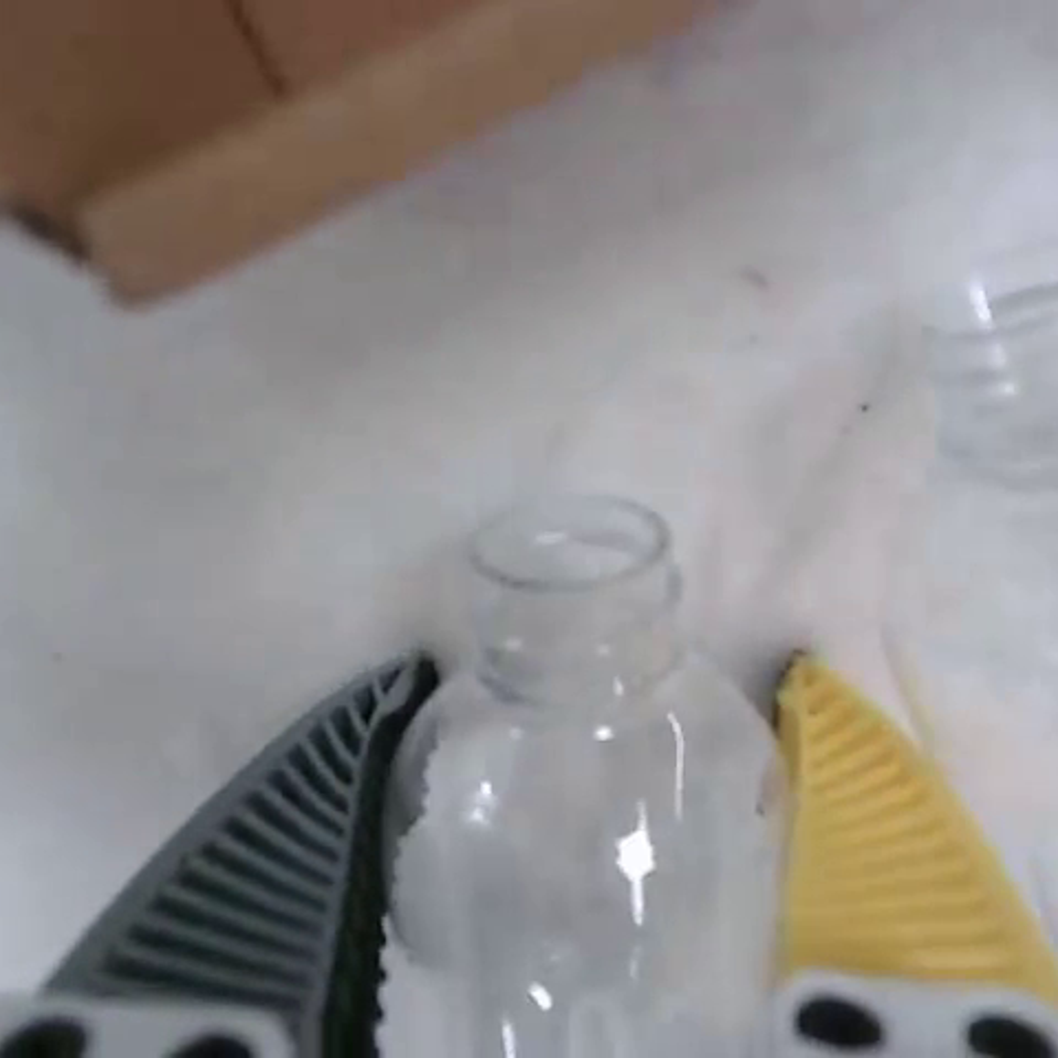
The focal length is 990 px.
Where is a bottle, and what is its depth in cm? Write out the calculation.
Position in the image: (583, 814)
Endpoints: (393, 776), (776, 776)
Span in the image = 776 - 393 = 383 px
True span ≈ 5.1 cm
Distance from the camera = focal length · true span / span in the image = 990 · 5.1 / 383 = 13.2 cm
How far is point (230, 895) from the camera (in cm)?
10.7
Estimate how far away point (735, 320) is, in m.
0.132
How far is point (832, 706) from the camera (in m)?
0.140
